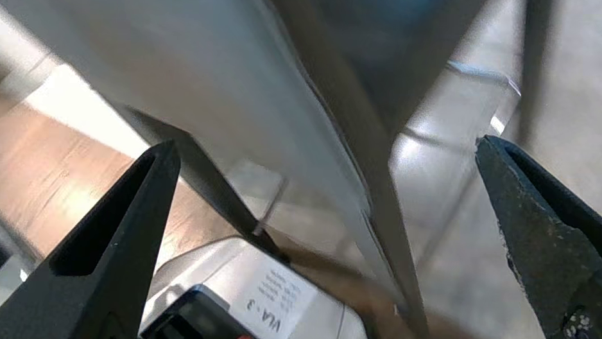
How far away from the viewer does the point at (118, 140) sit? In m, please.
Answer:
1.21
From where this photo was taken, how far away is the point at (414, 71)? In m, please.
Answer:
0.30
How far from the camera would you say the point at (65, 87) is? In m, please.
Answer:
1.46
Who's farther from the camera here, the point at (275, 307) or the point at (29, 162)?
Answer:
point at (29, 162)
